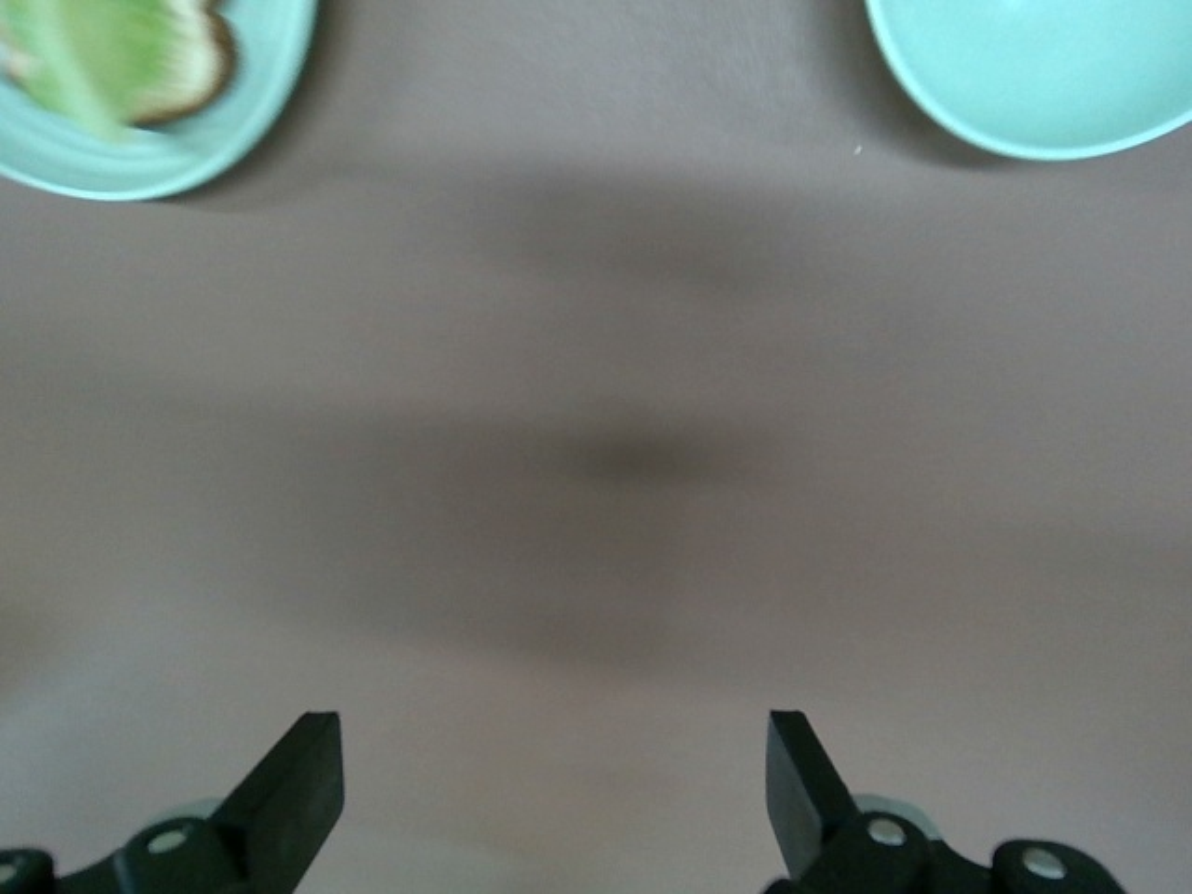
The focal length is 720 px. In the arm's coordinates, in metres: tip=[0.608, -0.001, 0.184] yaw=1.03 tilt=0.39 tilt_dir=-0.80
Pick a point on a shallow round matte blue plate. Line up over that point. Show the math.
Shallow round matte blue plate: pixel (1032, 79)
Going straight down, the gripper lands at: (619, 411)
Gap right in the picture ≈ 0.147 m
Gap up in the picture ≈ 0.132 m
Picture right, in the arm's axes = (cos(yaw), sin(yaw)) = (cos(1.03), sin(1.03)) = (0.515, 0.857)
Picture up, in the arm's axes = (-sin(yaw), cos(yaw)) = (-0.857, 0.515)
Move = gap right × picture right + gap up × picture up = 0.147 × (0.515, 0.857) + 0.132 × (-0.857, 0.515) = (-0.037, 0.194) m
New position = tip + move = (0.608, -0.001) + (-0.037, 0.194) = (0.571, 0.193) m
Distance to move = √((-0.037)² + 0.194²) = 0.197 m
Already lined up (within 0.02 m)? 0.197 ≥ 0.02, so no
